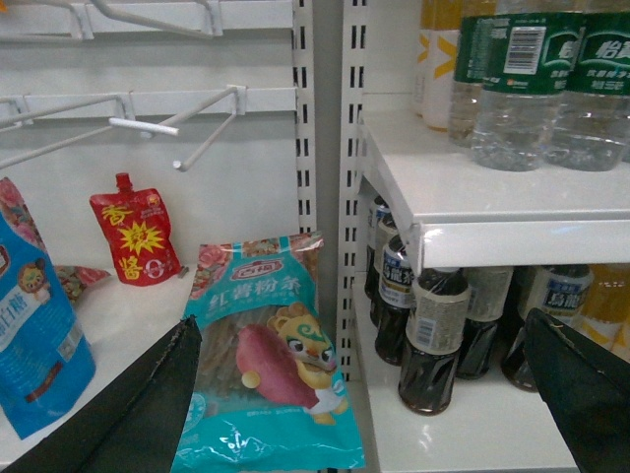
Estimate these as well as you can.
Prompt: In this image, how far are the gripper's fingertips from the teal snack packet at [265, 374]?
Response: It's 32.2 centimetres.

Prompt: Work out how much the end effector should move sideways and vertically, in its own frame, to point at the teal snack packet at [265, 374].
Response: Move 6.5 centimetres to the left and 24.4 centimetres down.

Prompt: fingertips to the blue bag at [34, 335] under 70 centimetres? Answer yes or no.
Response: Yes.

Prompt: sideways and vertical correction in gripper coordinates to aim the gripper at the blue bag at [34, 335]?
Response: The in-plane displacement from the gripper axis to the blue bag at [34, 335] amounts to 29.1 centimetres to the left and 20.3 centimetres down.

